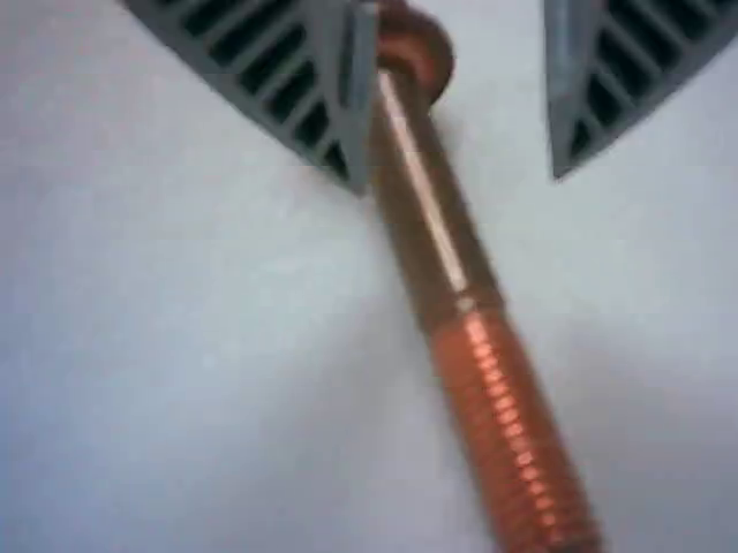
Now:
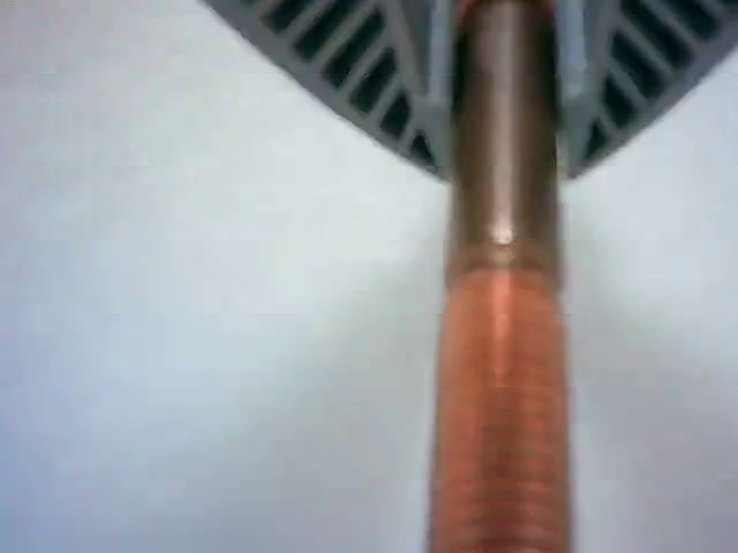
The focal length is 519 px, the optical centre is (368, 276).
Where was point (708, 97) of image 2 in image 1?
[708, 132]
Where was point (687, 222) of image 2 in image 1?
[686, 245]
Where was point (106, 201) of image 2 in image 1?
[135, 217]
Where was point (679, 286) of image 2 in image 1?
[677, 305]
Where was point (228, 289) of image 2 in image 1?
[247, 309]
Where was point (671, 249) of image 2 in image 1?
[671, 270]
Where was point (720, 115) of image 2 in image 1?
[717, 149]
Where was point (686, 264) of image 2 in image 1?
[684, 284]
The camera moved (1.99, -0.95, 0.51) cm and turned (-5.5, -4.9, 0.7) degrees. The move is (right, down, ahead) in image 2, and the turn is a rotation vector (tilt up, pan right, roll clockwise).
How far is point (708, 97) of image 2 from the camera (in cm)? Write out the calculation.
In image 1: (708, 132)
Lens distortion: small
Corrected for the turn = (708, 132) rotated by (5.5, 4.9, -0.7) degrees = (786, 60)
Shift in x = 786 - 708 = 78 px
Pixels from centre = 786 - 368 = 418 px
Depth = (focal length * move right - pixels from centre * move ahead) / shift = (519 * 1.99 - 418 * 0.51) / 78 = (1032.81 - 213.18) / 78 = 819.63 / 78 = 10.5 cm
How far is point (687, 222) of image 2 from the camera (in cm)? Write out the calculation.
In image 1: (686, 245)
Lens distortion: small
Corrected for the turn = (686, 245) rotated by (5.5, 4.9, -0.7) degrees = (754, 187)
Shift in x = 754 - 687 = 67 px
Pixels from centre = 754 - 368 = 386 px
Depth = (focal length * move right - pixels from centre * move ahead) / shift = (519 * 1.99 - 386 * 0.51) / 67 = (1032.81 - 196.86) / 67 = 835.95 / 67 = 12.5 cm
